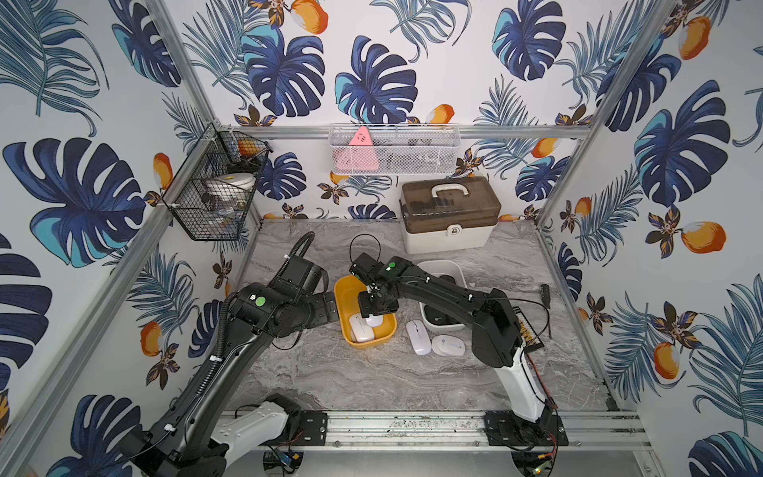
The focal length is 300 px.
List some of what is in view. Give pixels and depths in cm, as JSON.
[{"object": "red black power cable", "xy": [554, 403], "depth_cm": 79.7}, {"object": "brown lid storage case", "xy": [460, 212], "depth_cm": 96.8}, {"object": "black handle screwdriver", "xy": [545, 288], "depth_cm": 100.4}, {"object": "pink triangle object", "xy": [360, 156], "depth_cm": 88.7}, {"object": "white bowl in basket", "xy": [246, 181], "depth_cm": 83.7}, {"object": "black wire basket", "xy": [212, 192], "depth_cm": 82.1}]
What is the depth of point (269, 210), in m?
1.234
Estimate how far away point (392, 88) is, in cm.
85.9
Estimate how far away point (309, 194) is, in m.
1.173
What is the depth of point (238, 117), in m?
0.923
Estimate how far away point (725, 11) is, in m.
0.592
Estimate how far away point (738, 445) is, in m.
0.549
